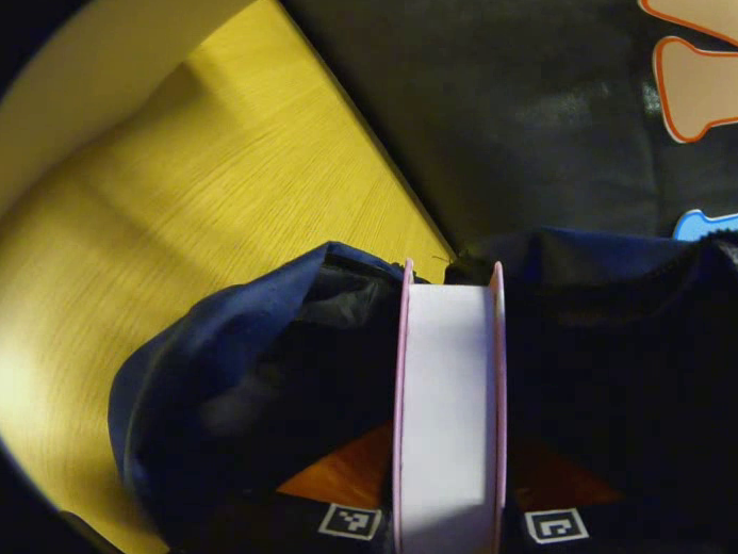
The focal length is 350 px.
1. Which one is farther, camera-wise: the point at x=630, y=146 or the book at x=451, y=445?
The point at x=630, y=146 is further away.
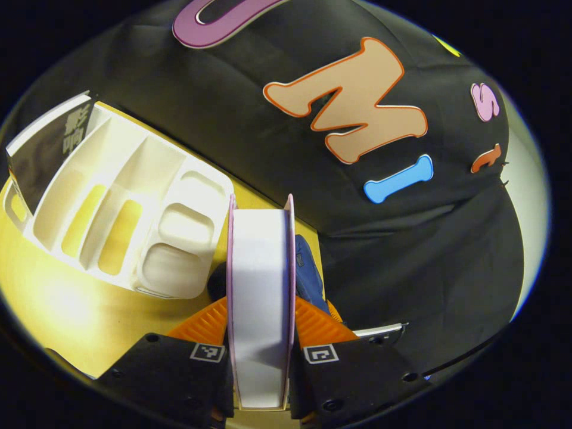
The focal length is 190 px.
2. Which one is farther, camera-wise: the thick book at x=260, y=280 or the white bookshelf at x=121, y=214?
The white bookshelf is further away.
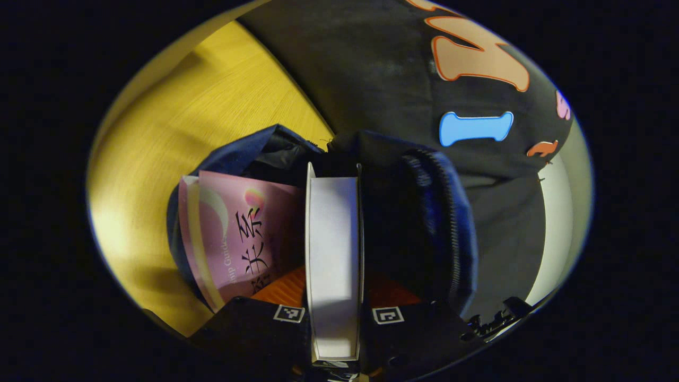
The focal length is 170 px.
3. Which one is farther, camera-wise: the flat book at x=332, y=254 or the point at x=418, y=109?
The point at x=418, y=109 is further away.
